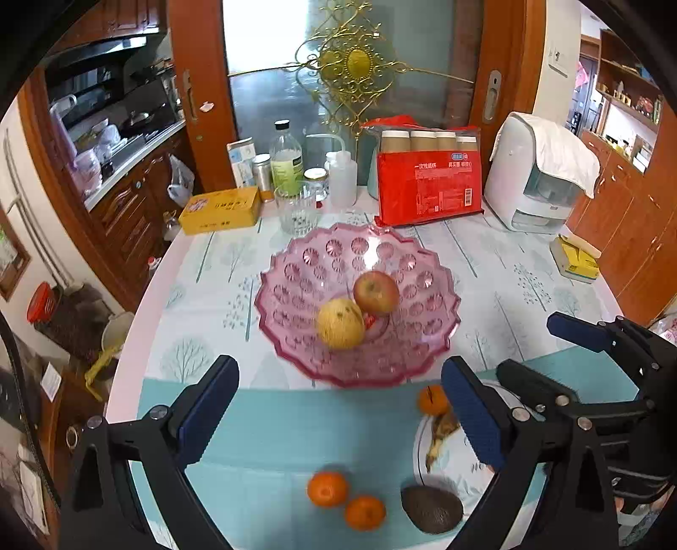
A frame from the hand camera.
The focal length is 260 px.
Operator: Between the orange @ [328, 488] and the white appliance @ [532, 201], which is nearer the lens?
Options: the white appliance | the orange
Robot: the orange
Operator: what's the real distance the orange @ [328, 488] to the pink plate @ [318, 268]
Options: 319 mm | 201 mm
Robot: 319 mm
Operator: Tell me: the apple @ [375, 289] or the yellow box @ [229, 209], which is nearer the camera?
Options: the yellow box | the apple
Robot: the apple
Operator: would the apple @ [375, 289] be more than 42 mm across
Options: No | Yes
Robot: Yes
